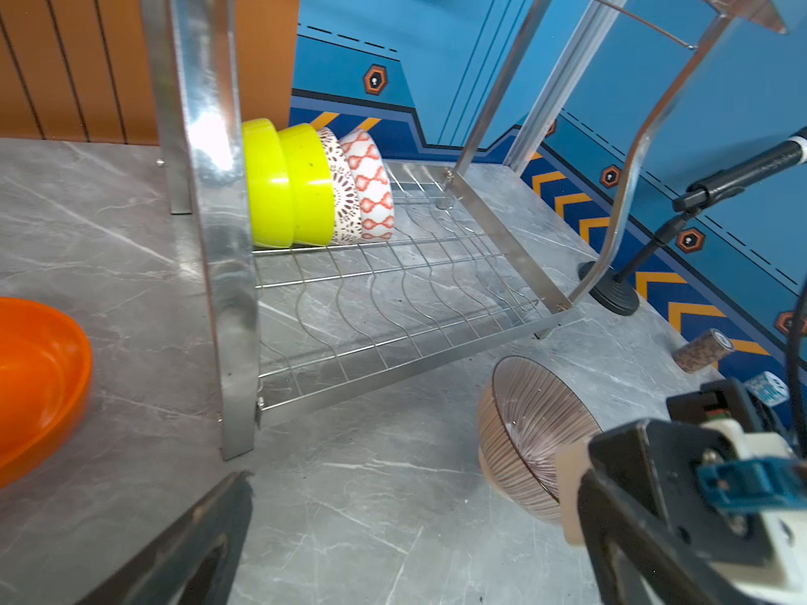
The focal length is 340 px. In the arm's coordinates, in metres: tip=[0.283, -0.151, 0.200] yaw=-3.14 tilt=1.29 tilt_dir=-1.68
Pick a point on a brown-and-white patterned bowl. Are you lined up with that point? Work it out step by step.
Brown-and-white patterned bowl: pixel (533, 417)
Going straight down, the gripper lands at: (311, 590)
Error right in the picture ≈ 0.152 m
Error up in the picture ≈ 0.106 m
Picture right, in the arm's axes = (cos(yaw), sin(yaw)) = (cos(-3.14), sin(-3.14)) = (-1.000, -0.002)
Picture up, in the arm's axes = (-sin(yaw), cos(yaw)) = (0.002, -1.000)
Move = error right * picture right + error up * picture up = 0.152 * (-1.000, -0.002) + 0.106 * (0.002, -1.000) = (-0.152, -0.106) m
New position = tip + move = (0.283, -0.151) + (-0.152, -0.106) = (0.131, -0.257) m
Distance to move = sqrt((-0.152)^2 + (-0.106)^2) = 0.185 m
Lined up (within 0.02 m)? 0.185 >= 0.02, so no
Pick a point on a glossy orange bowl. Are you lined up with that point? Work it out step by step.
Glossy orange bowl: pixel (19, 349)
Going straight down, the gripper lands at: (311, 590)
Error right in the picture ≈ -0.207 m
Error up in the picture ≈ 0.095 m
Picture right, in the arm's axes = (cos(yaw), sin(yaw)) = (cos(-3.14), sin(-3.14)) = (-1.000, -0.002)
Picture up, in the arm's axes = (-sin(yaw), cos(yaw)) = (0.002, -1.000)
Move = error right * picture right + error up * picture up = -0.207 * (-1.000, -0.002) + 0.095 * (0.002, -1.000) = (0.207, -0.095) m
New position = tip + move = (0.283, -0.151) + (0.207, -0.095) = (0.490, -0.246) m
Distance to move = sqrt(0.207^2 + (-0.095)^2) = 0.228 m
Lined up (within 0.02 m)? 0.228 >= 0.02, so no
